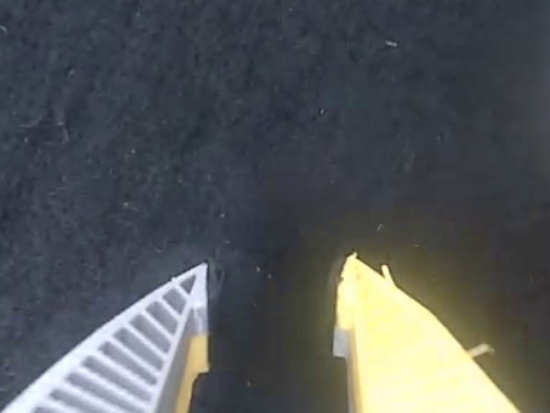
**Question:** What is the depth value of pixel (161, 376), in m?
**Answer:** Close to 0.102 m.

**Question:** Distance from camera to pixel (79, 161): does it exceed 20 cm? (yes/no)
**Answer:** no

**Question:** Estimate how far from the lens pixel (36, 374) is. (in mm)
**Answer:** Approximately 145 mm.

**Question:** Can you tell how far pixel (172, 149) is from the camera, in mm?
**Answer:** I'd say 147 mm.

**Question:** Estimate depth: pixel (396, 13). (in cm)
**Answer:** About 15.4 cm from the camera.

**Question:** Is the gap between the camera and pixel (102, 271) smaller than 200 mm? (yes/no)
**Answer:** yes

